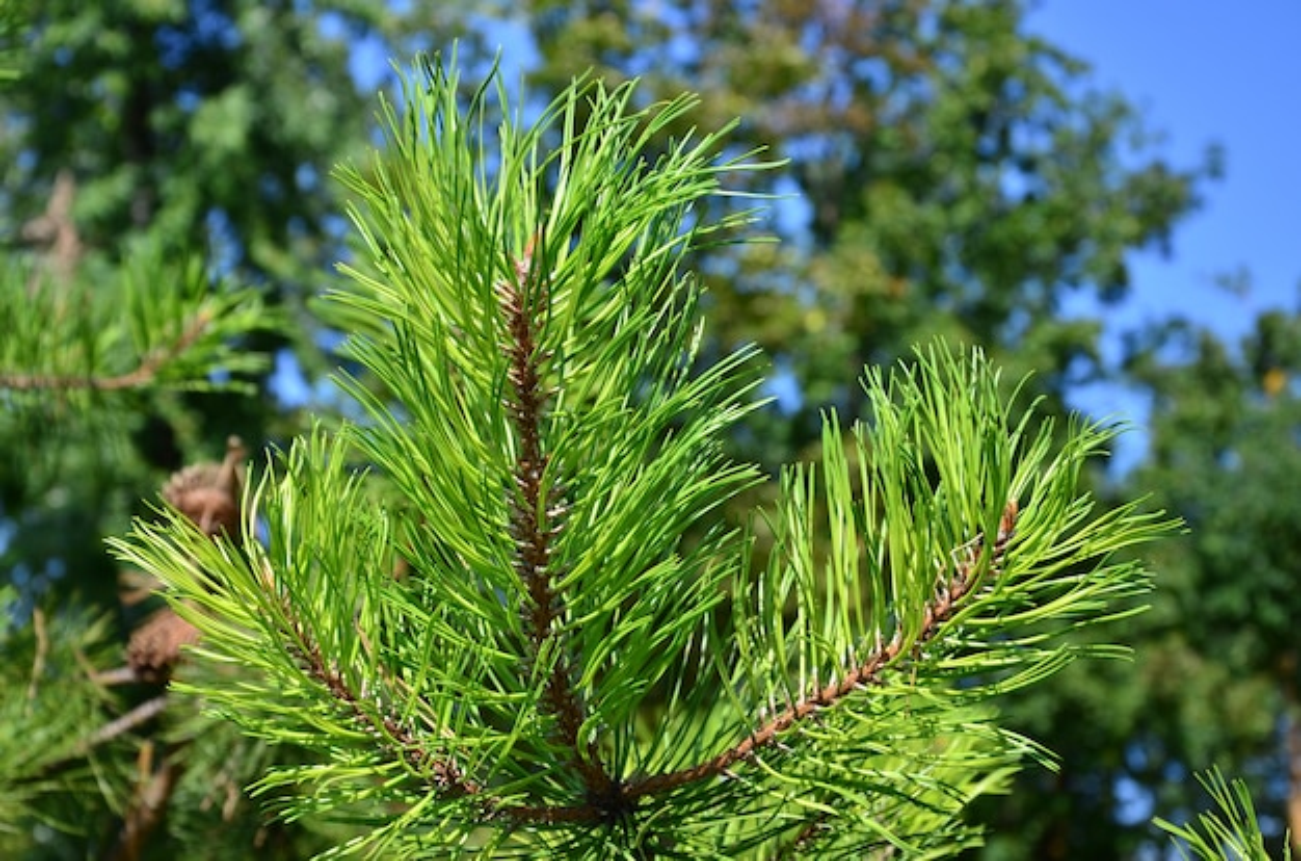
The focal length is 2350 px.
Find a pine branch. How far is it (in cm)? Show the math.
Location: (543, 520)
Edges: (530, 242), (589, 795)
Apparent size = sqrt((589 - 530)^2 + (795 - 242)^2) = 556 px
Physical size: about 14.8 cm
Depth = focal length * physical size / apparent size = 2350 * 14.8 / 556 = 62.6 cm
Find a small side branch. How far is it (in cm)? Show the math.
Location: (855, 676)
Edges: (630, 797), (1017, 510)
Apparent size = sqrt((1017 - 630)^2 + (797 - 510)^2) = 482 px
Physical size: about 13.2 cm
Depth = focal length * physical size / apparent size = 2350 * 13.2 / 482 = 64.4 cm
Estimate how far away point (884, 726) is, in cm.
64.7
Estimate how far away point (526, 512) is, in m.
0.62
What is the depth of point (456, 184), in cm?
60.3
